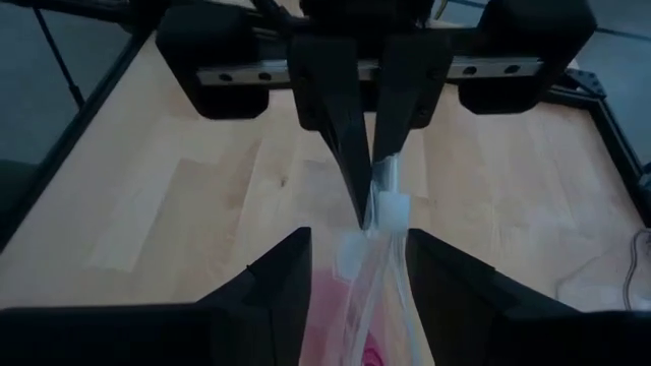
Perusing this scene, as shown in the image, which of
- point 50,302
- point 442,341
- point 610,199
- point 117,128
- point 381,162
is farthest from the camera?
point 610,199

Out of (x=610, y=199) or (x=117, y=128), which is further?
(x=610, y=199)

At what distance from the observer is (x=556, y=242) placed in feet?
1.306

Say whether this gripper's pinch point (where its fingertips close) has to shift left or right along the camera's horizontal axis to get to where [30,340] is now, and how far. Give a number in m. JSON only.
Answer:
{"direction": "left", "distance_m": 0.044}

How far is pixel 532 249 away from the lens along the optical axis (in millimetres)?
388

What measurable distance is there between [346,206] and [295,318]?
0.307 m

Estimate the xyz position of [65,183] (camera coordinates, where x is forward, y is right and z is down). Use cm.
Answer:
(35.0, -28.2, -0.1)

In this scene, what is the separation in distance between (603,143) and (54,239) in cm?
73.4

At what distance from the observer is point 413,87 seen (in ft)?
0.451

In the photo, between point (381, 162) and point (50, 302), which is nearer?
point (381, 162)

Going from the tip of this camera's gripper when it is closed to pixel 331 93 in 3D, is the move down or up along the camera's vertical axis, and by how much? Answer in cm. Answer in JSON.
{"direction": "up", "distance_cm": 5.7}

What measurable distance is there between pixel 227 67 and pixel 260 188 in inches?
9.10

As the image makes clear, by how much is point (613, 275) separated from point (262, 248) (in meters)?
0.408

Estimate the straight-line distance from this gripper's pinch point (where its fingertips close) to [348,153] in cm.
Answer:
3.9

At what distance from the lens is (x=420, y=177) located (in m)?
0.423

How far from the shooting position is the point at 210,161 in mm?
391

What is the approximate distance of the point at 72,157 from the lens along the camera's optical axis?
369mm

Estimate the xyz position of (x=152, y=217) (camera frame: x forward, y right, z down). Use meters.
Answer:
(0.343, -0.185, 0.034)

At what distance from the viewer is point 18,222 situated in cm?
32.2

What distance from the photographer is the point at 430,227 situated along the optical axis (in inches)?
15.17

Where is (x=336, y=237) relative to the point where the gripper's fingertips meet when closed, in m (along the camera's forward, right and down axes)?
(0.252, -0.002, 0.039)

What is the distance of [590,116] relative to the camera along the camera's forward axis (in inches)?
21.43

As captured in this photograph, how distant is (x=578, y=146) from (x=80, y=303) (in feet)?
2.161

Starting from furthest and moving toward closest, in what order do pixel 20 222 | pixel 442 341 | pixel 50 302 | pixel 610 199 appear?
pixel 610 199 → pixel 20 222 → pixel 50 302 → pixel 442 341

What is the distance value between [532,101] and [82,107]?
1.575 feet

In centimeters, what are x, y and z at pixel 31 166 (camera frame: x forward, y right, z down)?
(35.9, -32.7, -2.0)

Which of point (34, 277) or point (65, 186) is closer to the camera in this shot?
point (34, 277)
